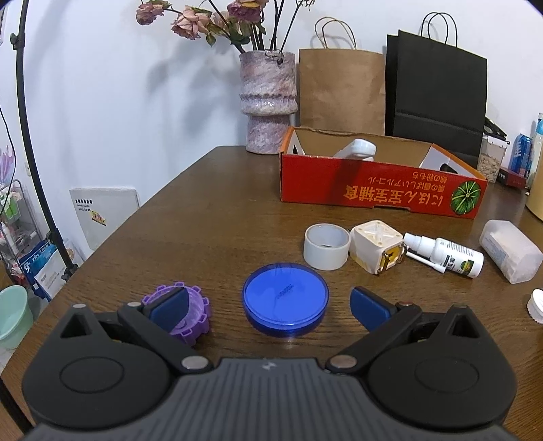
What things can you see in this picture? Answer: Gripper, table, blue disc, red box, vase with flowers, paper bags, small white items
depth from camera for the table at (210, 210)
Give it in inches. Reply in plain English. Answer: It's roughly 13.2 inches from the lens.
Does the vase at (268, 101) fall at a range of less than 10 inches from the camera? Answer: no
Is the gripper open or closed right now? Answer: Open
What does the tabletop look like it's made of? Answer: Wood
